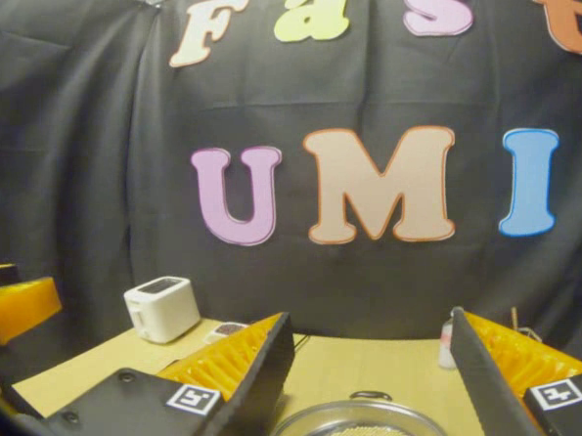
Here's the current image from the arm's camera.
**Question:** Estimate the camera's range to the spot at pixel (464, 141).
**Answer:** 0.664 meters

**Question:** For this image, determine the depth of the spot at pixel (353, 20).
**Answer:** 0.719 meters

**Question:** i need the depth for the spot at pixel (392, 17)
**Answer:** 0.684 meters

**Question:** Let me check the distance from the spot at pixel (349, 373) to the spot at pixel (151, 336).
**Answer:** 0.511 meters

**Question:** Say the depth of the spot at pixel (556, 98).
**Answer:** 0.552 meters

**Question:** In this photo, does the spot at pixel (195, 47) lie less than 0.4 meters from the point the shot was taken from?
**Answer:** no

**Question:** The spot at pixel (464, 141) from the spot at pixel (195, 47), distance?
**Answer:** 0.847 meters

